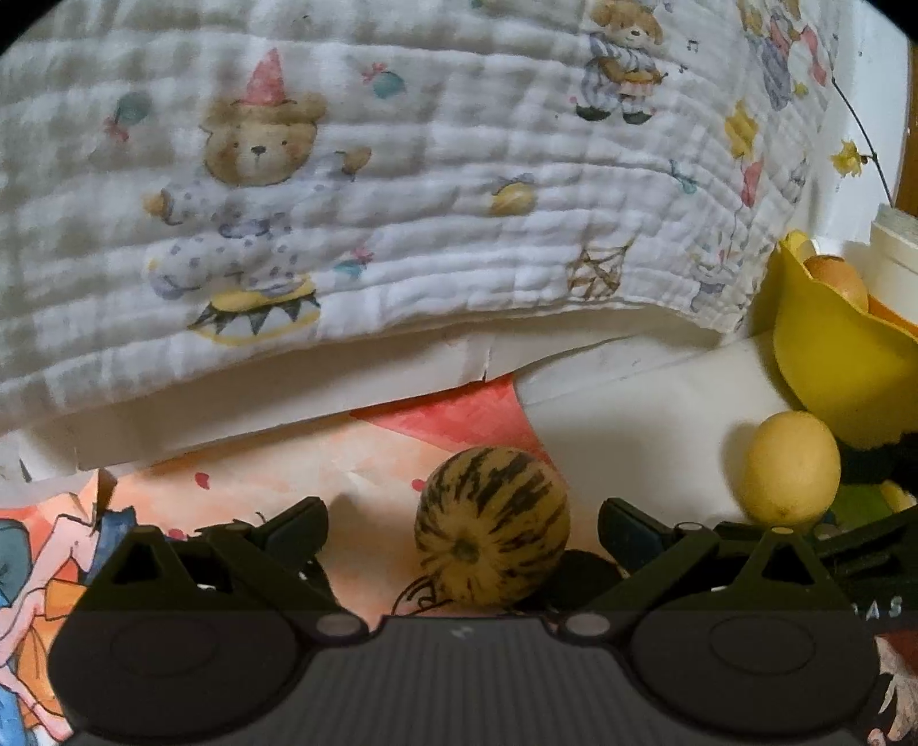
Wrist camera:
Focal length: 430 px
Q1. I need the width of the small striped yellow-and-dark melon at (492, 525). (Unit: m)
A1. For the small striped yellow-and-dark melon at (492, 525), the width is 0.048 m.

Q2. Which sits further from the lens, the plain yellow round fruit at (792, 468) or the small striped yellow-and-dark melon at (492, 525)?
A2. Ranking the small striped yellow-and-dark melon at (492, 525) and the plain yellow round fruit at (792, 468) by depth, the farther comes out as the plain yellow round fruit.

